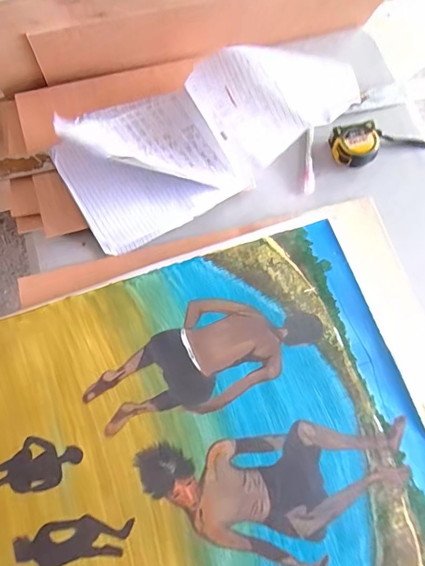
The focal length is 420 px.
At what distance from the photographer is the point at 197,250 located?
62.5 centimetres

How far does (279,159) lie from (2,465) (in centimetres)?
60.4

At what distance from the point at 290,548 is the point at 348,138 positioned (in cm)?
60.0

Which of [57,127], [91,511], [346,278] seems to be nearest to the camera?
[91,511]

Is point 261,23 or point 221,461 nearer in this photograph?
point 221,461

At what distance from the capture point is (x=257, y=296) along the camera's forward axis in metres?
0.616

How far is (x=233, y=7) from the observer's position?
2.123 ft

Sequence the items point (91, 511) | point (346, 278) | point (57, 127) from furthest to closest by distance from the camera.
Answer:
point (346, 278)
point (57, 127)
point (91, 511)

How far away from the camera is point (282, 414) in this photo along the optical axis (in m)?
0.568

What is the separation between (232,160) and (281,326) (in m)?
0.271

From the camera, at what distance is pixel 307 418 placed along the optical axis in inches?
22.41

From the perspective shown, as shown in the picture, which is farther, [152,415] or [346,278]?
[346,278]

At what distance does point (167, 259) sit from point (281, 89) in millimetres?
283

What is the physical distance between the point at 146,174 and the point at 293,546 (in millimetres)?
542

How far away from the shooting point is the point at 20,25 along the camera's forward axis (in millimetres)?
542

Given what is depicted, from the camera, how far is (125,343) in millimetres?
570

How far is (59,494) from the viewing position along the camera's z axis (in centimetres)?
50.9

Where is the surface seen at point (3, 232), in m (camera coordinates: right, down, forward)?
(-0.715, -0.174, 1.359)

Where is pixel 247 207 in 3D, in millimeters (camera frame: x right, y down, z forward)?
(54, -122, 686)

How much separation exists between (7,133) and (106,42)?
0.850 feet

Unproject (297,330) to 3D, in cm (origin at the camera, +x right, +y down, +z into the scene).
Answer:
(11.9, 6.8, 60.9)

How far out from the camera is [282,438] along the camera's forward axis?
558mm

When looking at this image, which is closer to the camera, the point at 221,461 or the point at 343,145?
the point at 221,461
